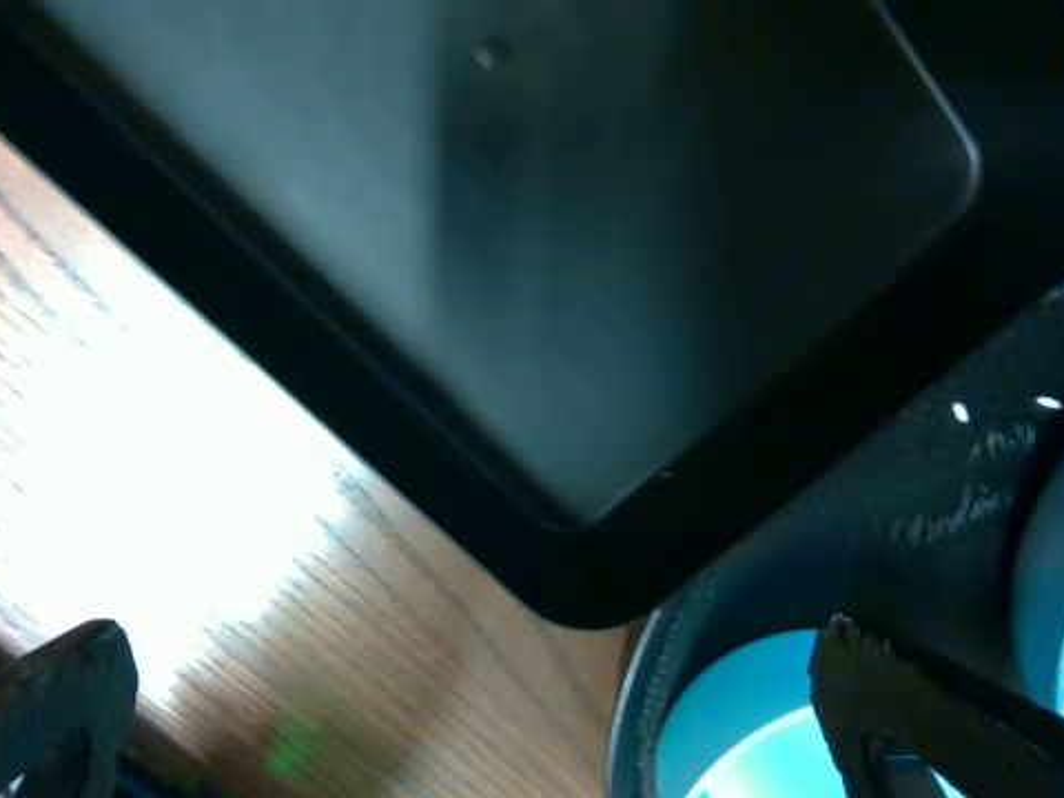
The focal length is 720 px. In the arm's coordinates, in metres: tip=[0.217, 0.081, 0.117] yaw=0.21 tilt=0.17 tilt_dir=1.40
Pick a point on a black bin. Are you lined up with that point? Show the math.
Black bin: at (493, 222)
Spot straight below the gripper: (445, 386)
Error right in the image ≈ 0.013 m
Error up in the image ≈ 0.047 m
Image right, in the arm's axes = (cos(yaw), sin(yaw)) = (cos(0.21), sin(0.21)) = (0.978, 0.208)
Image up, in the arm's axes = (-sin(yaw), cos(yaw)) = (-0.208, 0.978)
Move = error right × image right + error up × image up = 0.013 × (0.978, 0.208) + 0.047 × (-0.208, 0.978) = (0.003, 0.049) m
Target = tip + move = (0.217, 0.081) + (0.003, 0.049) = (0.220, 0.130) m
Length of the move = √(0.003² + 0.049²) = 0.049 m
Lined up (within 0.02 m)? 0.049 ≥ 0.02, so no
